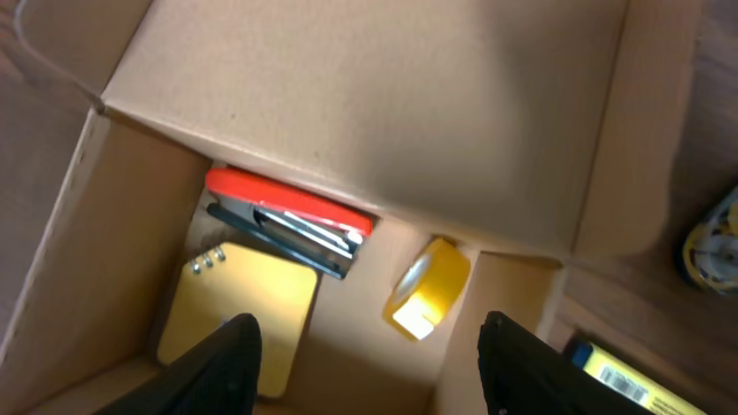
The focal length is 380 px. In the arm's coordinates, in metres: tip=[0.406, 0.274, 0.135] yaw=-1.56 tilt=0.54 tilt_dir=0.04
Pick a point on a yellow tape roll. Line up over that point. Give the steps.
Yellow tape roll: at (429, 287)
Where the gripper would land: (371, 287)
Error right in the picture ~ 0.029 m
Error up in the picture ~ 0.005 m
Picture right, in the arm's axes = (cos(yaw), sin(yaw)) = (cos(-1.56), sin(-1.56)) = (0.011, -1.000)
Picture up, in the arm's axes = (-sin(yaw), cos(yaw)) = (1.000, 0.011)
Move = error right * picture right + error up * picture up = 0.029 * (0.011, -1.000) + 0.005 * (1.000, 0.011) = (0.005, -0.029) m
New position = tip + move = (0.406, 0.274) + (0.005, -0.029) = (0.411, 0.245) m
Length of the move = sqrt(0.005**2 + (-0.029)**2) = 0.029 m
Lined up to begin with (within 0.02 m)? 0.029 >= 0.02, so no
